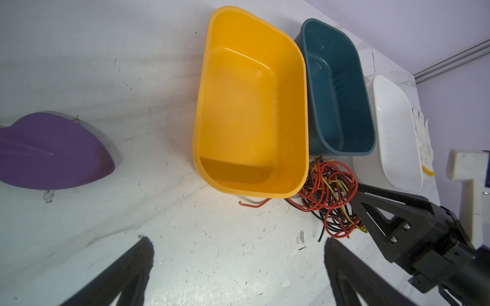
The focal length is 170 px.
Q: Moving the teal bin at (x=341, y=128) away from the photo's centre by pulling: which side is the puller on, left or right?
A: right
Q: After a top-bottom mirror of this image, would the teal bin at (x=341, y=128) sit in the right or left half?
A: right
